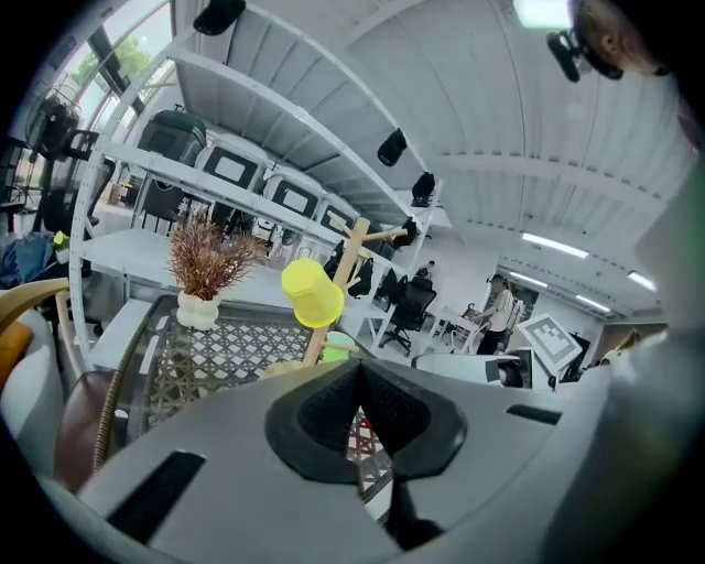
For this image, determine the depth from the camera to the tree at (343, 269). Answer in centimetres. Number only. 25.2
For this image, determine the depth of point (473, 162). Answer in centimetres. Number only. 164.9
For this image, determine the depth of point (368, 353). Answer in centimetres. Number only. 54.7
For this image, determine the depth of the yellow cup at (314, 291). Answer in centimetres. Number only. 17.2
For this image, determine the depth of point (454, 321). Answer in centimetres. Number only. 201.2
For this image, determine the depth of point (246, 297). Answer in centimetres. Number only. 64.4
